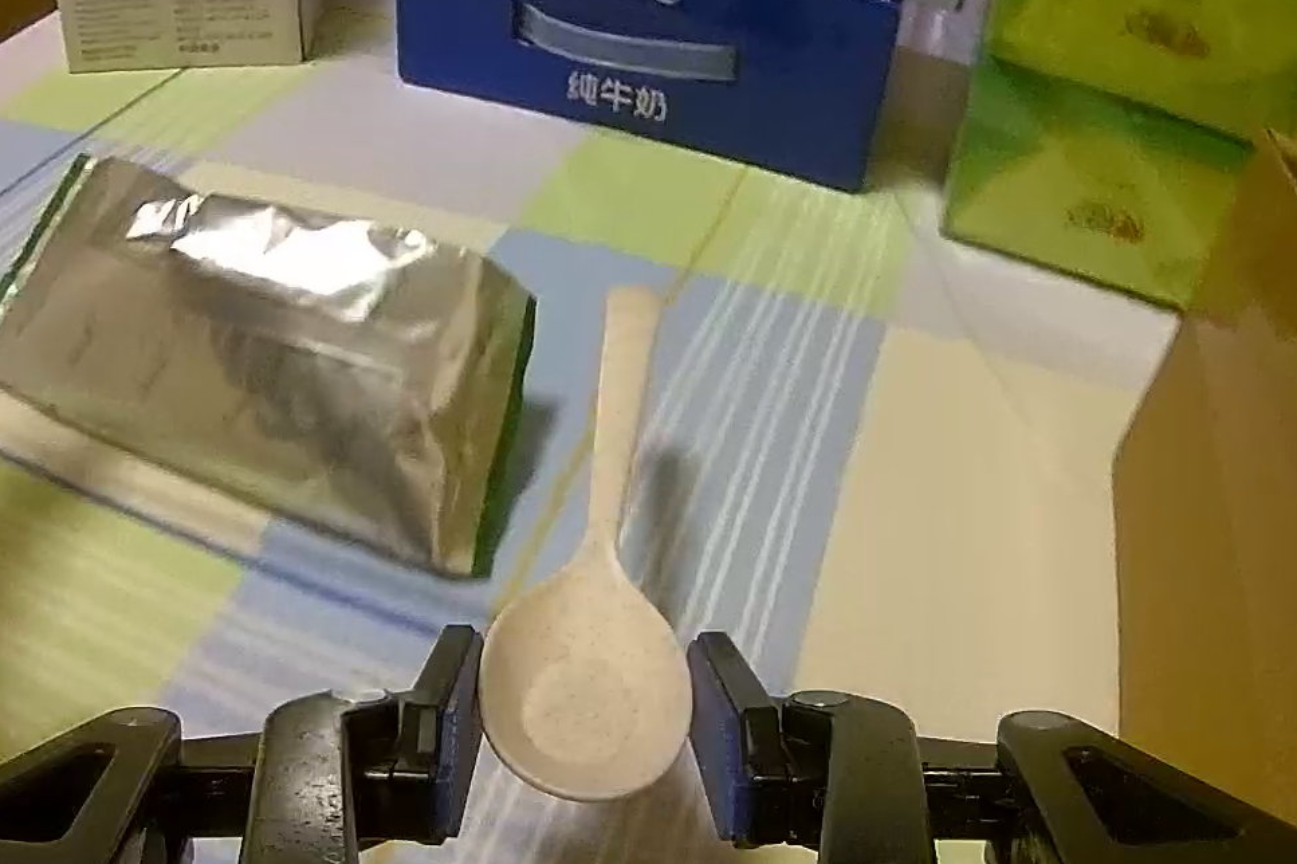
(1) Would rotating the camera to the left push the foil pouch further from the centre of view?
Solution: no
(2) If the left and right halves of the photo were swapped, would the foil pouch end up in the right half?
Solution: yes
